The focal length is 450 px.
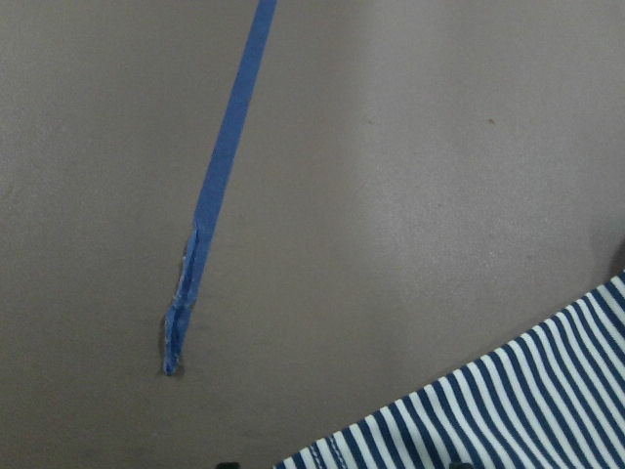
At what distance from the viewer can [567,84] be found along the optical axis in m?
0.237

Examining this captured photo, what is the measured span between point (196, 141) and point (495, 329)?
0.485 ft

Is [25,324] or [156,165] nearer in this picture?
[25,324]

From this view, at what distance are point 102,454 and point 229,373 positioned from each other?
0.047m

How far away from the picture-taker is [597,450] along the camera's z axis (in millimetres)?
159

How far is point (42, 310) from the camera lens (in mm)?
165

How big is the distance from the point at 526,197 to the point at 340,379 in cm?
11.8

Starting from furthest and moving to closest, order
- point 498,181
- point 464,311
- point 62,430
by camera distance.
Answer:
point 498,181 → point 464,311 → point 62,430

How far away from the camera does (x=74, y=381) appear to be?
15.6cm

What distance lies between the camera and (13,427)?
14.8cm

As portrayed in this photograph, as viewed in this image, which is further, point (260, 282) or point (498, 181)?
point (498, 181)

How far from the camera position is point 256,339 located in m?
0.167

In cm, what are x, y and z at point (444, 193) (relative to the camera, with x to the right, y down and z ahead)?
(5.8, -1.9, 20.1)

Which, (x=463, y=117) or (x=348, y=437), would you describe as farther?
(x=463, y=117)

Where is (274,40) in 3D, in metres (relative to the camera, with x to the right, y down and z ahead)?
(-0.019, -0.100, 0.231)

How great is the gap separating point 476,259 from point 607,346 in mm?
59

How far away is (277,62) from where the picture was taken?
0.226m

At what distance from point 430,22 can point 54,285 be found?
0.734ft

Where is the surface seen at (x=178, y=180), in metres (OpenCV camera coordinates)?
(-0.057, -0.024, 0.192)

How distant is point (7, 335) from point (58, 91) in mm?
112

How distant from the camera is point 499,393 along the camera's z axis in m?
0.165

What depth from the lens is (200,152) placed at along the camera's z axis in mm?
199

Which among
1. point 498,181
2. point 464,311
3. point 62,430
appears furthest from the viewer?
point 498,181
